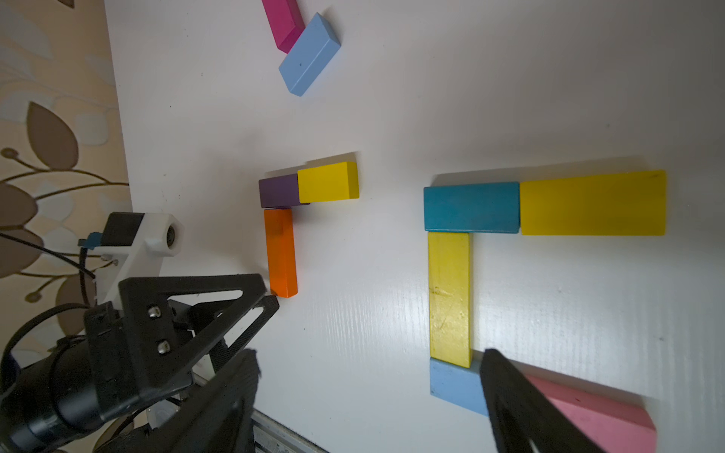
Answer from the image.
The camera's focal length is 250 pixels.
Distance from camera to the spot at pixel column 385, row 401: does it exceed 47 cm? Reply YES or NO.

NO

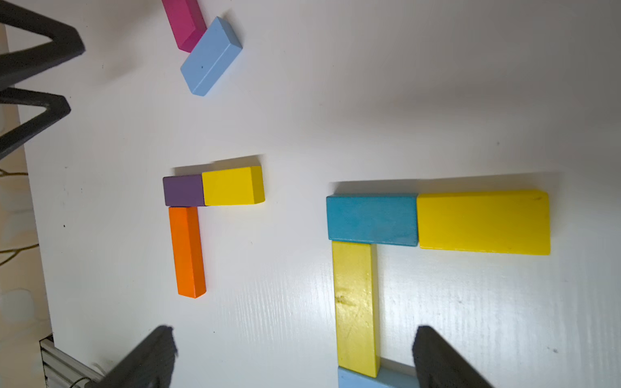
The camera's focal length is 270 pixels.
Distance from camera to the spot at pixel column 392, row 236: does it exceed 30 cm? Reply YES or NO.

NO

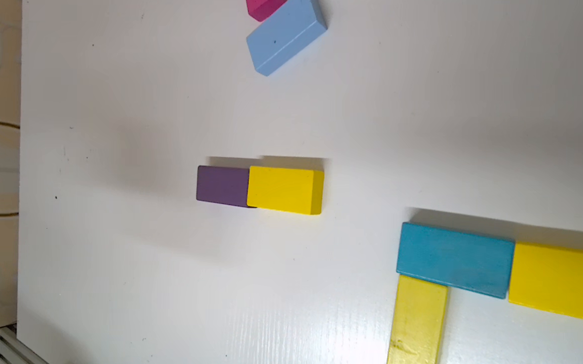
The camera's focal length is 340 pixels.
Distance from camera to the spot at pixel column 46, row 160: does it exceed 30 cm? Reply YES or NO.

YES

